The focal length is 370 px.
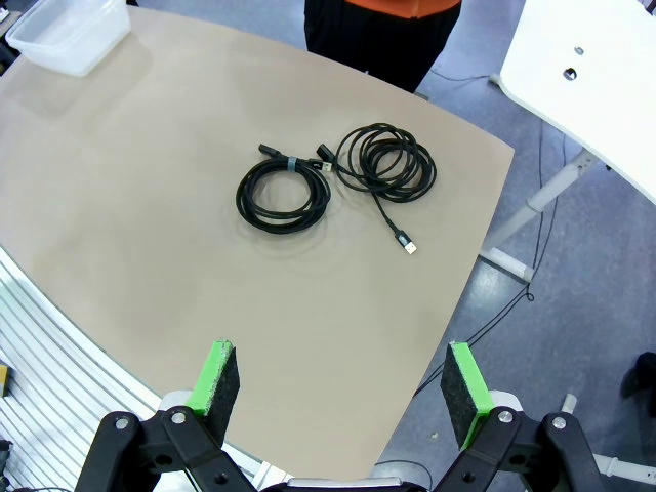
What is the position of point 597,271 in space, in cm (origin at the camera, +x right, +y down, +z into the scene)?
(126.3, 8.0, 142.9)

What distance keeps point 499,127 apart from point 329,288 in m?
1.59

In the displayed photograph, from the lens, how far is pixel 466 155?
1.815ft

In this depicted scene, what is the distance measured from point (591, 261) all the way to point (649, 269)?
0.46 meters

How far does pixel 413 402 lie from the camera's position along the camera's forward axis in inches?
50.75

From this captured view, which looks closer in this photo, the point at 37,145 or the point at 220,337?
the point at 220,337

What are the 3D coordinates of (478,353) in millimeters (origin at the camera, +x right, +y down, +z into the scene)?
(580, 384, 1329)

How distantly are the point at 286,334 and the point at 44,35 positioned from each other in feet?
3.19

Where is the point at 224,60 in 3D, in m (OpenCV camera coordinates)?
(-0.191, -0.356, 0.605)

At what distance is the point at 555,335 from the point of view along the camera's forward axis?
4.409 ft

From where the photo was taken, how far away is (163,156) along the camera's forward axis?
1.776 ft

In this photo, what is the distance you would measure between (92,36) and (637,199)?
7.976 ft

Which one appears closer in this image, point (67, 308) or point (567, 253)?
point (67, 308)

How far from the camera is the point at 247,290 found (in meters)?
0.48

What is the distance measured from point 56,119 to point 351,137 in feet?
1.94

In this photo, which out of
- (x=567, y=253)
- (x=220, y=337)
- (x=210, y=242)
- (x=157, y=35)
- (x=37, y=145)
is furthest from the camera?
(x=567, y=253)

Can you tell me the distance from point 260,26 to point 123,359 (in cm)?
201.3

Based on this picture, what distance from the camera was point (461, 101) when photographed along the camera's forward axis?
1.68 metres

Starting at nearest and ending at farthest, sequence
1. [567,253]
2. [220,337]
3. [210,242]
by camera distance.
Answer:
[220,337], [210,242], [567,253]

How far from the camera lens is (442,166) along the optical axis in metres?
0.55

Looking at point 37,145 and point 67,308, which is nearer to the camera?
point 67,308

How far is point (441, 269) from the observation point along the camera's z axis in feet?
1.63

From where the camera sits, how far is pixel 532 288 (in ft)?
4.61
